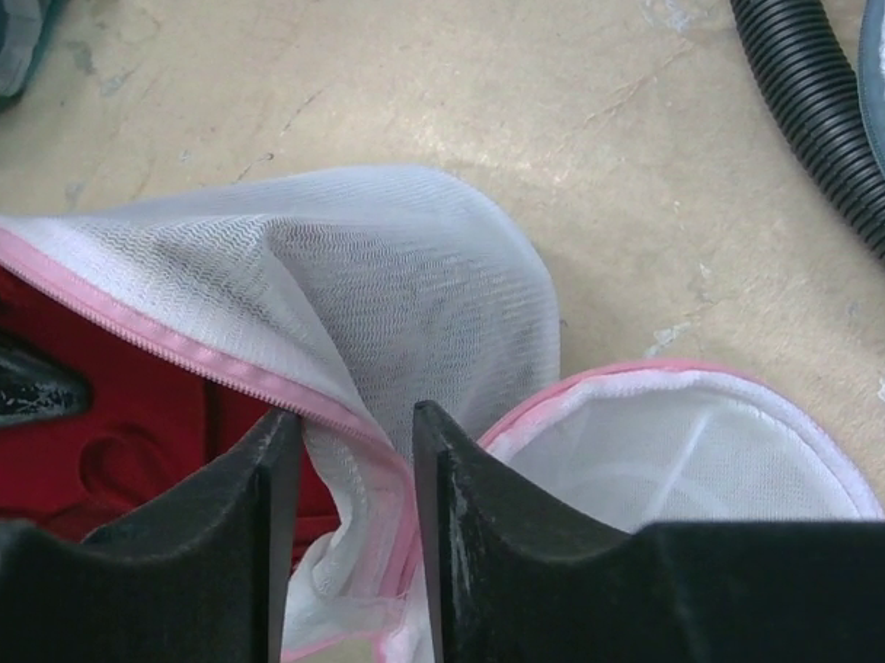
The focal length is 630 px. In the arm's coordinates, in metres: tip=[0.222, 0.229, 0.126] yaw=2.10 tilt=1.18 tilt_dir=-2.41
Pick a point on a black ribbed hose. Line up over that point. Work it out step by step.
Black ribbed hose: at (798, 61)
Going straight down, the gripper lands at: (355, 412)
Gap right in the picture ≈ 0.120 m
Gap up in the picture ≈ 0.121 m
Picture right, in the arm's axes = (cos(yaw), sin(yaw)) = (cos(2.10), sin(2.10)) = (-0.505, 0.863)
Picture up, in the arm's axes = (-sin(yaw), cos(yaw)) = (-0.863, -0.505)
Move = gap right × picture right + gap up × picture up = 0.120 × (-0.505, 0.863) + 0.121 × (-0.863, -0.505) = (-0.165, 0.042) m
Goal = tip + move = (0.222, 0.229) + (-0.165, 0.042) = (0.057, 0.271) m
Distance to move = √((-0.165)² + 0.042²) = 0.170 m
Lined up already (within 0.02 m)? 0.170 ≥ 0.02, so no
